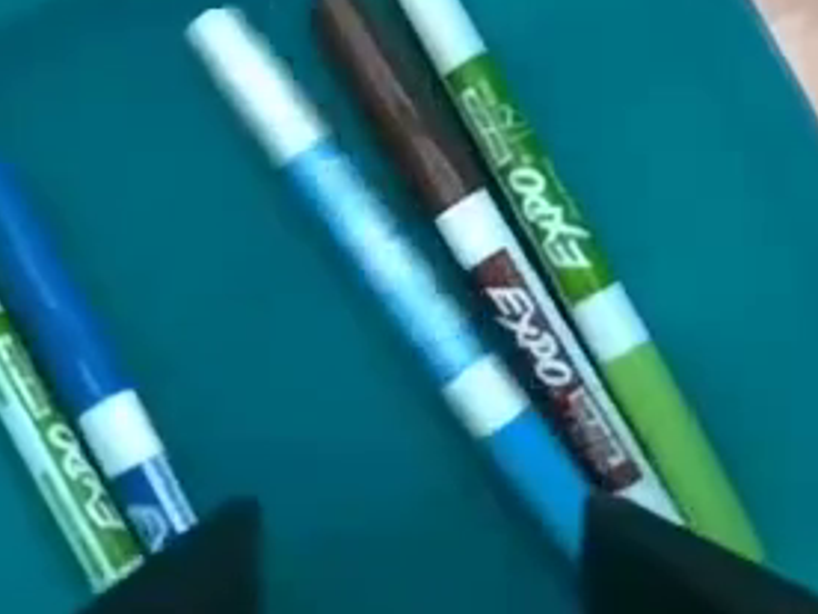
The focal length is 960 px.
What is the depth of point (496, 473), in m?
0.19
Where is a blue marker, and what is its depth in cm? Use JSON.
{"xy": [42, 304], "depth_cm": 16.8}
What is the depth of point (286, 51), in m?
0.19
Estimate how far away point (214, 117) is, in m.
0.18
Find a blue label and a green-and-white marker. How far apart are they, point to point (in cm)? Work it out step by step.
Blue label: pixel (440, 327), depth ~ 18.2 cm
Green-and-white marker: pixel (597, 304), depth ~ 18.3 cm
Offset across the image ~ 3.1 cm
Depth offset = 18.3 - 18.2 = 0.1 cm
Distance = sqrt(offset across the image**2 + depth offset**2) = sqrt(3.1**2 + 0.1**2) = 3.1 cm
